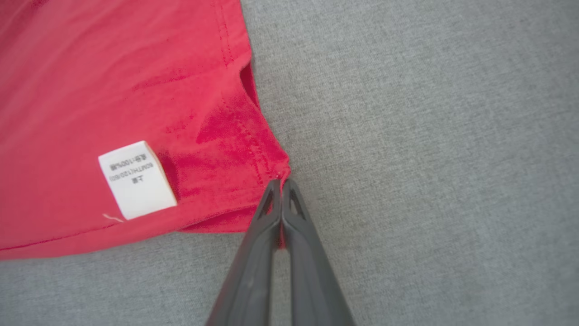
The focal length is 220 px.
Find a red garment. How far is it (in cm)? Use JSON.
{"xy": [121, 68], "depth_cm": 12.7}
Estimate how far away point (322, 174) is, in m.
0.109
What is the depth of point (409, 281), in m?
0.097
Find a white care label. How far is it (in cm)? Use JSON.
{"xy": [131, 168], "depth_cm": 9.8}
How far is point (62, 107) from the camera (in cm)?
12.5
